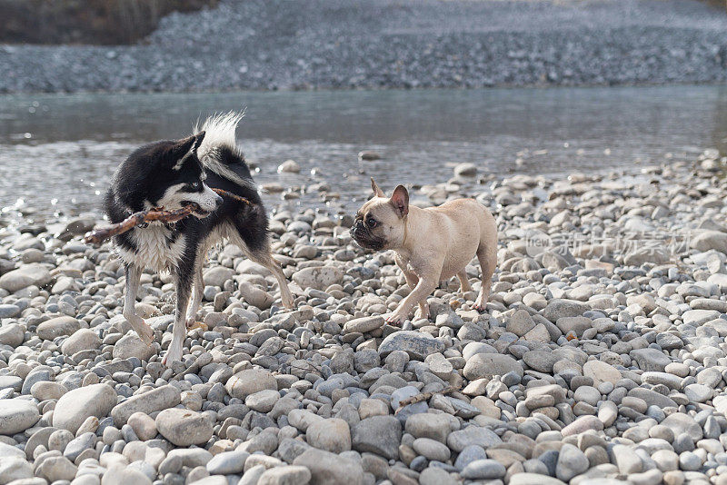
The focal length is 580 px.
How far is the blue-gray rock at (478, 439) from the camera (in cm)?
293.9
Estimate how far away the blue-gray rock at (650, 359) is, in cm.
381.4
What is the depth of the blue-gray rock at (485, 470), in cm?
267.6
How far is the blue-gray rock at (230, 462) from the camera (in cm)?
279.5
